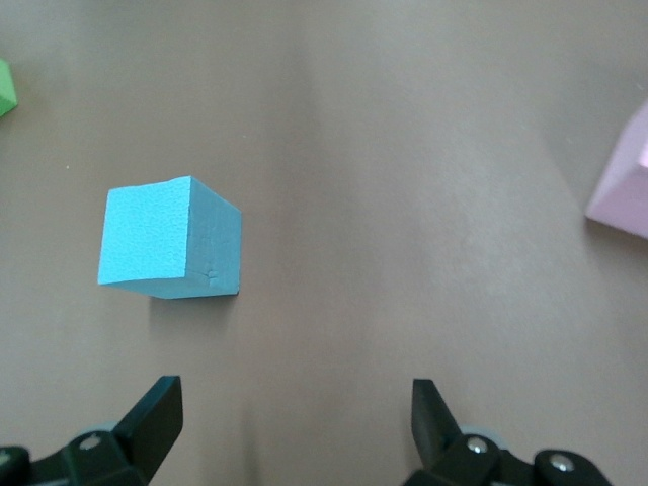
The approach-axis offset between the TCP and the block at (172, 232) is 6.2 centimeters.
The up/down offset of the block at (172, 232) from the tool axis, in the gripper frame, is 6.0 centimeters up.
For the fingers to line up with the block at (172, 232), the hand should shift 7.4 centimeters to the left.
